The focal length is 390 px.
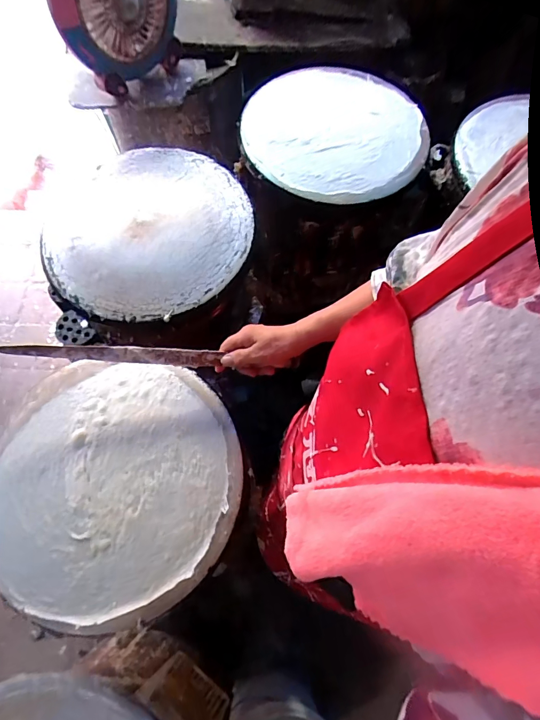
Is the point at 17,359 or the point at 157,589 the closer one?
the point at 157,589

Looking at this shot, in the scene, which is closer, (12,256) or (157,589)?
(157,589)

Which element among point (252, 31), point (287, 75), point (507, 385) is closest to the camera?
point (507, 385)

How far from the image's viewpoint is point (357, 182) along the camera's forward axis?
0.755 m

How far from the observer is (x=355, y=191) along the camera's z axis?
74.7cm

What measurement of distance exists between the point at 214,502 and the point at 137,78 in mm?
876

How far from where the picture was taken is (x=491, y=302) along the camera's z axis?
0.711 feet

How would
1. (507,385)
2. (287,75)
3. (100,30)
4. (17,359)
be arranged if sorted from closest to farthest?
(507,385) → (100,30) → (287,75) → (17,359)

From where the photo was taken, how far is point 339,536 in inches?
10.86

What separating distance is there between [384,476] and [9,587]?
530 millimetres

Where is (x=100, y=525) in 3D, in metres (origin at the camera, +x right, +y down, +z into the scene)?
(-0.228, 0.222, 0.523)

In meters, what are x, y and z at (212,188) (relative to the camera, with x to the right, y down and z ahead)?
(-0.112, -0.332, 0.751)

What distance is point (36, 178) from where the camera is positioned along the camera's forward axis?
2.137 m

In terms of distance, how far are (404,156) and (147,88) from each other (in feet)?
1.889

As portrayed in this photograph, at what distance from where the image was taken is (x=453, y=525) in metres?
0.191

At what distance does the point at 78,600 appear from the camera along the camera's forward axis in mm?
505

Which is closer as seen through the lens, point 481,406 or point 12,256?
point 481,406

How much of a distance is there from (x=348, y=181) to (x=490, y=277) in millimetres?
607

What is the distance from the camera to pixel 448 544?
19.2 centimetres

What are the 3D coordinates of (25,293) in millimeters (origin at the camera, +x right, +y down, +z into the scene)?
(-1037, -285, 1651)

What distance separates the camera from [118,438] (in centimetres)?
56.2

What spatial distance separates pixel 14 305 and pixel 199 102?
47.04 inches

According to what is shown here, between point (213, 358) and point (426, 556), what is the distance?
0.409 m
